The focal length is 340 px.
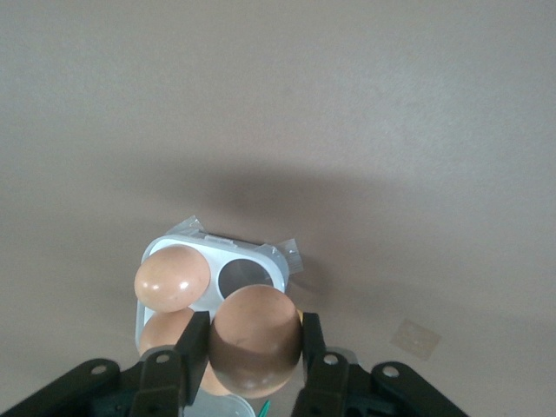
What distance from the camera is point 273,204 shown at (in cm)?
24.8

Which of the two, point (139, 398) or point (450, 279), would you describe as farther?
point (450, 279)

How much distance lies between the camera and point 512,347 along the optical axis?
23.4 centimetres

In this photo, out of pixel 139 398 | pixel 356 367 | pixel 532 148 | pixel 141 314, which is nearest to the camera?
pixel 139 398

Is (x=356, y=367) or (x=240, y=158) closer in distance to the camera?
(x=356, y=367)

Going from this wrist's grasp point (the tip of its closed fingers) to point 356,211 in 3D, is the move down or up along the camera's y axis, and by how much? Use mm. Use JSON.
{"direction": "up", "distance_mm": 59}

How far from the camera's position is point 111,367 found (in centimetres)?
11.0

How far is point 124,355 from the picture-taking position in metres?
0.294

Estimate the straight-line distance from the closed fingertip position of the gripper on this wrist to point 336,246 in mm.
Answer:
102

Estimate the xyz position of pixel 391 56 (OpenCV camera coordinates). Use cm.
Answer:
(7.3, -10.0, 21.8)

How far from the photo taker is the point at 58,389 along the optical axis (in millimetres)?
100

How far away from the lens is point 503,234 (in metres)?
0.223

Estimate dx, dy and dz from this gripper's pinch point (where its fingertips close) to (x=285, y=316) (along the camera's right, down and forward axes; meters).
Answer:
(0.013, -0.014, -0.019)

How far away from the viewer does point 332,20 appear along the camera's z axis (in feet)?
0.725

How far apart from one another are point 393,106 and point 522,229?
11.9 cm

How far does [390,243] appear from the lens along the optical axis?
0.237 metres

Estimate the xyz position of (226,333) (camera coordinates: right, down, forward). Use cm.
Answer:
(-2.2, 5.1, 13.9)

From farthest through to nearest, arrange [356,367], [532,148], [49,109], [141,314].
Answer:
1. [49,109]
2. [141,314]
3. [532,148]
4. [356,367]

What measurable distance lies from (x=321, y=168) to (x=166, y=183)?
120mm

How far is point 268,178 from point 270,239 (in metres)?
0.046

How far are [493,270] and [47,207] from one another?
1.153ft

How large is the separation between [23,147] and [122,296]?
15.0 centimetres

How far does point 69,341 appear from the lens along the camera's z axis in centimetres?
30.2

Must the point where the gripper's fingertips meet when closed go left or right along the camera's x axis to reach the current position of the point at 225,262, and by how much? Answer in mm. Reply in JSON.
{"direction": "left", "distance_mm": 26}

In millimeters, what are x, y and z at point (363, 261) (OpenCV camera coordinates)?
(60, 37, 243)

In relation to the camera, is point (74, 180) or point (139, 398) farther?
point (74, 180)

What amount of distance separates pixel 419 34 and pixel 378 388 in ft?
0.686
